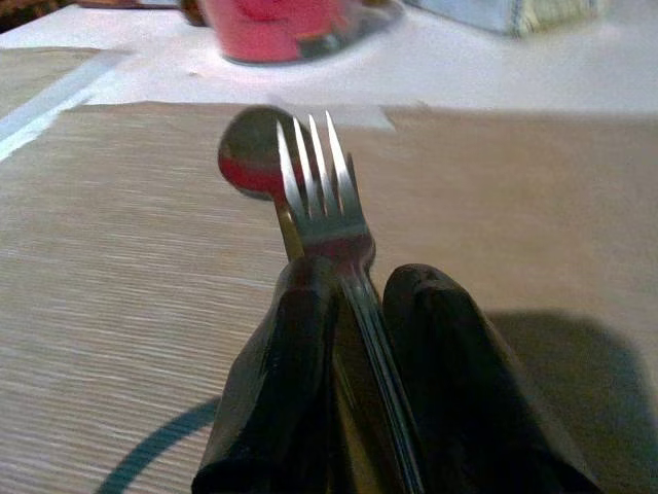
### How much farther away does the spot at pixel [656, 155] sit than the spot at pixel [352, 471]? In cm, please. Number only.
7.4

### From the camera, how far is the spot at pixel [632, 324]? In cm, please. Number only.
10.7

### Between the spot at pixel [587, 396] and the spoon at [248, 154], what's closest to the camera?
spot at pixel [587, 396]

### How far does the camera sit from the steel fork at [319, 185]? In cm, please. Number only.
16.0

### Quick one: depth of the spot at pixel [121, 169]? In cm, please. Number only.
18.8

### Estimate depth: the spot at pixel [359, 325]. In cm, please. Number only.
11.1

